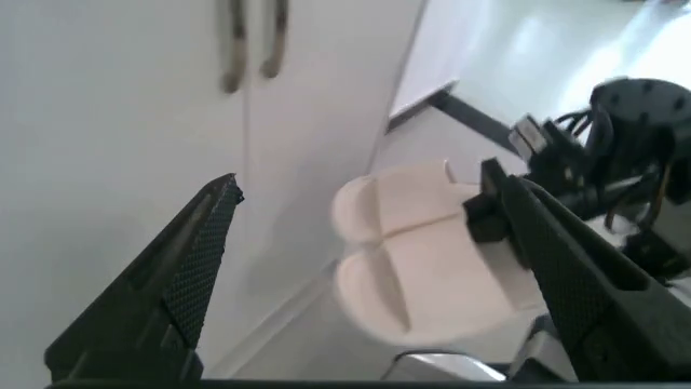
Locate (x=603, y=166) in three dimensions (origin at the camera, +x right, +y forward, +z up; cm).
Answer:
(17.1, 23.1, 2.2)

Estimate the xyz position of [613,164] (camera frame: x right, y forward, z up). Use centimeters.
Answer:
(17.6, 22.8, 2.3)

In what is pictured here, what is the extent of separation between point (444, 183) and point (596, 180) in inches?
4.91

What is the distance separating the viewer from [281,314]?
0.645 metres

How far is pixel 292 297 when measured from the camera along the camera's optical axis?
0.670m

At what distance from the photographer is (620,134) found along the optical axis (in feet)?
0.708

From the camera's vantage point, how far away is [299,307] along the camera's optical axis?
2.246 ft

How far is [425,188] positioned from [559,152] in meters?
0.119

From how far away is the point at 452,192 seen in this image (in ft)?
1.063

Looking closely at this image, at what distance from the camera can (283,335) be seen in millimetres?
636

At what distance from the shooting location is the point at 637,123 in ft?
0.682

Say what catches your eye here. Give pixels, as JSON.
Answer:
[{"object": "cream slippers", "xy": [420, 259]}]

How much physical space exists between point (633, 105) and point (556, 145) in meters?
0.046

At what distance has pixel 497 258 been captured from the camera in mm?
277
